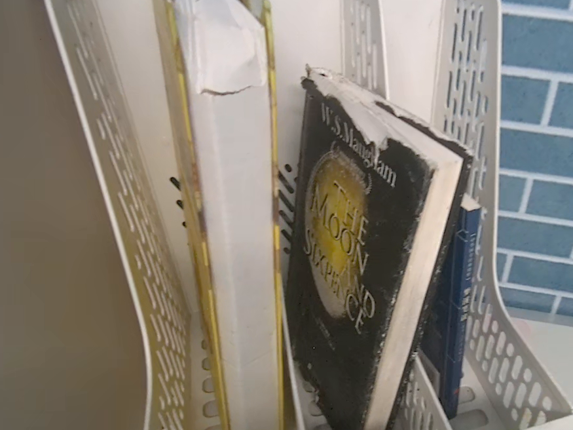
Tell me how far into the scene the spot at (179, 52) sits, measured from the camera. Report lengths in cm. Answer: 19.5 centimetres
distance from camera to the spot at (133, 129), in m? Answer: 0.382 metres
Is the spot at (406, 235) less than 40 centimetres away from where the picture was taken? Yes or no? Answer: yes
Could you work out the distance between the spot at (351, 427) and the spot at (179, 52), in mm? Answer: 237 millimetres
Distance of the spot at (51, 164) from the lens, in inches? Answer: 10.7 inches
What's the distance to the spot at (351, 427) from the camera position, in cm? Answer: 29.8 centimetres
